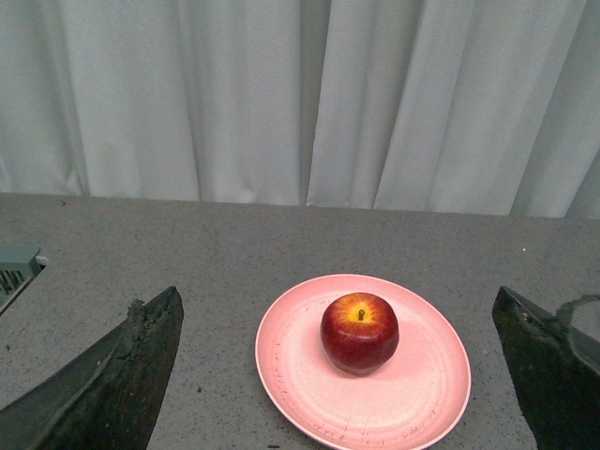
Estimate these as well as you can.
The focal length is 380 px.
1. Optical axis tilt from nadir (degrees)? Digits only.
58
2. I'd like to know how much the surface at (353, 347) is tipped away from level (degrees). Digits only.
67
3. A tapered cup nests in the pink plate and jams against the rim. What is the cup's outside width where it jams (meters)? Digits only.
0.21
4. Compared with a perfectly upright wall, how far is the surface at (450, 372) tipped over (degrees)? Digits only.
61
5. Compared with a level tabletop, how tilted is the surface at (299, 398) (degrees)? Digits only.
11
